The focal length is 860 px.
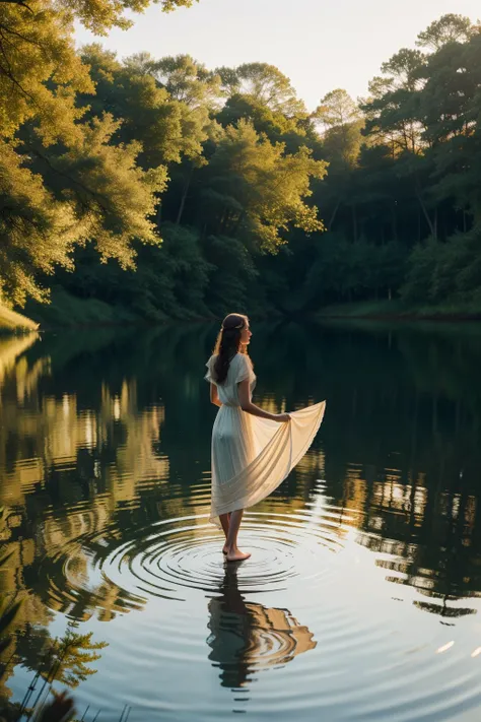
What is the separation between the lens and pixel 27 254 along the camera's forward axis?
28.5m

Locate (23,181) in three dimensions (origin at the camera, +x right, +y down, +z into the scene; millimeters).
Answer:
(-6611, -5481, 26141)

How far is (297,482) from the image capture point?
10062 millimetres

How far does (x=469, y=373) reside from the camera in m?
22.8

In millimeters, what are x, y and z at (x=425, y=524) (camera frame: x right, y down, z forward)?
(1765, 1557, 8164)

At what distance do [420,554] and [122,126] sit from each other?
4686cm

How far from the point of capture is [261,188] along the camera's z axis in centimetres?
6066

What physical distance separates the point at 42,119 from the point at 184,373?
7.65 meters

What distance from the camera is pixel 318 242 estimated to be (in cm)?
7375

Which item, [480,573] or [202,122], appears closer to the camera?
[480,573]

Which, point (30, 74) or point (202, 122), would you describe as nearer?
point (30, 74)

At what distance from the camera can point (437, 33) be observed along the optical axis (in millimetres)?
67562

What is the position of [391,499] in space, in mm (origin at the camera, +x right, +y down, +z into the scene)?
(1622, 1485, 9219)

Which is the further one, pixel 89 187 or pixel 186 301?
pixel 186 301

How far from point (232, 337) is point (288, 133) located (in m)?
67.9

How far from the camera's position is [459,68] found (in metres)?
53.8

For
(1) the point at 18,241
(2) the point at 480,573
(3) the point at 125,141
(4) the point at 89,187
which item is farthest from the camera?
(3) the point at 125,141

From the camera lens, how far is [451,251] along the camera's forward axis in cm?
5519

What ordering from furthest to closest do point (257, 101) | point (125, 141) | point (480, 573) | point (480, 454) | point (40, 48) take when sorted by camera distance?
point (257, 101) → point (125, 141) → point (40, 48) → point (480, 454) → point (480, 573)

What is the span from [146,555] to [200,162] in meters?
52.0

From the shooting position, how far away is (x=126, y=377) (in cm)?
2267

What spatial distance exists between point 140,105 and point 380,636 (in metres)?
47.6

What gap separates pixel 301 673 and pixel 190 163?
59.0 metres
